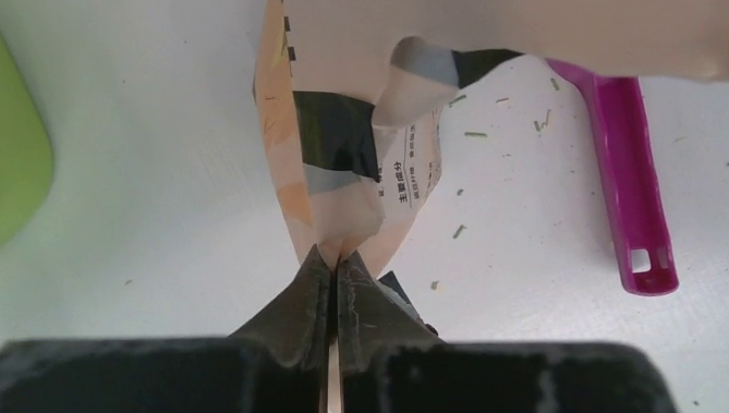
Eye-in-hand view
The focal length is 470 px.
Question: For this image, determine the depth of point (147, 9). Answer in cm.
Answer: Maybe 31.3 centimeters.

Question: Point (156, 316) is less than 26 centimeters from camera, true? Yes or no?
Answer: No.

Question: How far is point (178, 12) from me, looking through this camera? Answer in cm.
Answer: About 30.8 centimeters from the camera.

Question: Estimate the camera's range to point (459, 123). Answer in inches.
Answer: I'd estimate 10.9 inches.

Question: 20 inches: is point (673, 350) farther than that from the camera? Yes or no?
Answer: No.

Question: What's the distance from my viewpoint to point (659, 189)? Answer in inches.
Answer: Roughly 10.2 inches.

